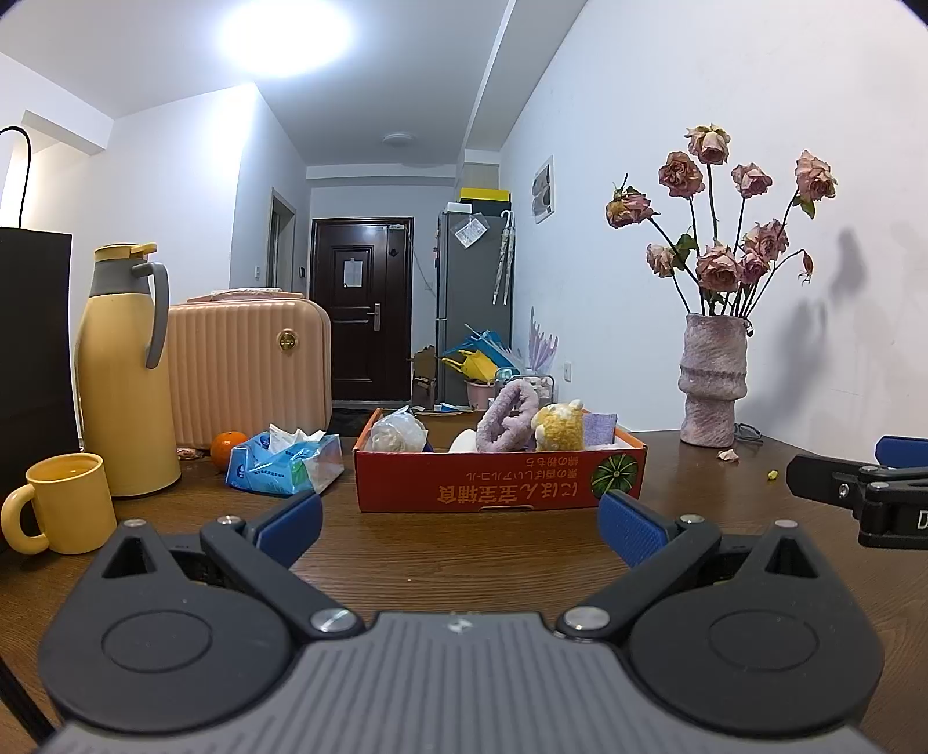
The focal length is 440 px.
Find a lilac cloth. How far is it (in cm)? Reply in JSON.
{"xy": [600, 428], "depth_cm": 55.4}
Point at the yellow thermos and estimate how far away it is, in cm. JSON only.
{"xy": [124, 372], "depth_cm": 39.3}
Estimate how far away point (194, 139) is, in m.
2.288
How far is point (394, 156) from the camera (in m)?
4.059
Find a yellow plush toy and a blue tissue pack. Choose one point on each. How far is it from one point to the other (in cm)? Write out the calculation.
Yellow plush toy: at (560, 428), depth ≈ 44.8 cm
Blue tissue pack: at (283, 464), depth ≈ 48.1 cm
Offset in the image plane ≈ 31.9 cm
Depth offset = 48.1 − 44.8 = 3.3 cm
Distance = √(offset in the image plane² + depth offset²) = √(31.9² + 3.3²) = 32.1 cm
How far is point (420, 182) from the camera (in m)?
4.500
